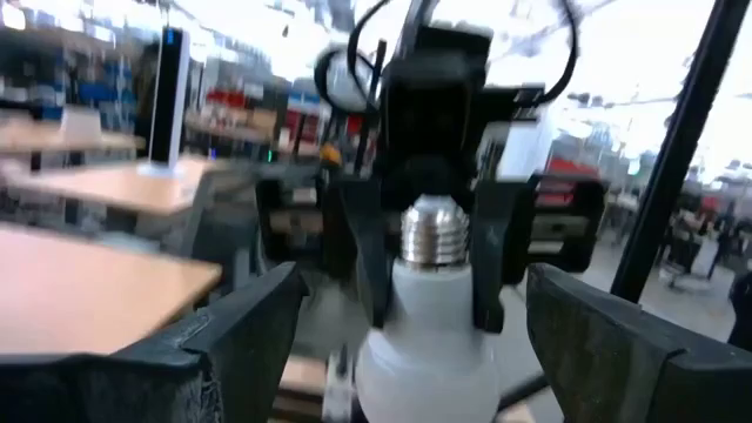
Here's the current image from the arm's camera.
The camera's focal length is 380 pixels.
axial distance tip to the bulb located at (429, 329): 1.5 centimetres
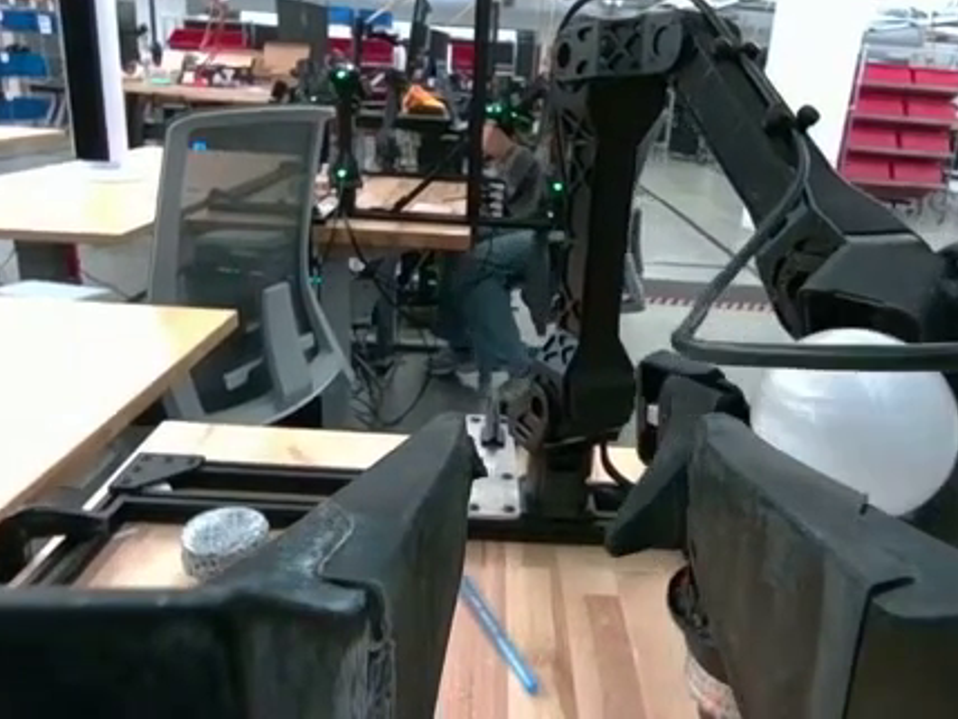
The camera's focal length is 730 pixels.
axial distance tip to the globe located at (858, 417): 11.2 centimetres
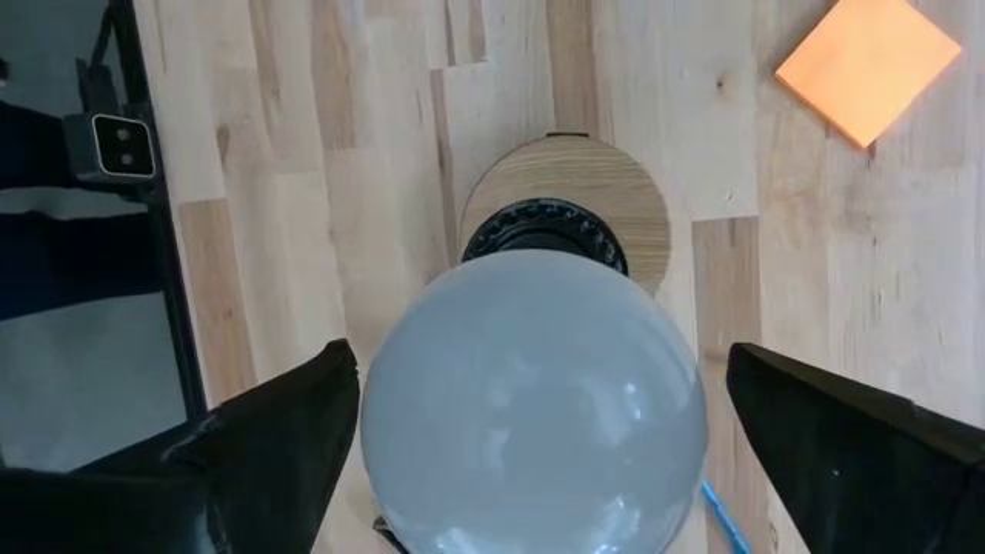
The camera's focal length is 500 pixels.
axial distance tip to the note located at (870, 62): 24.1 centimetres
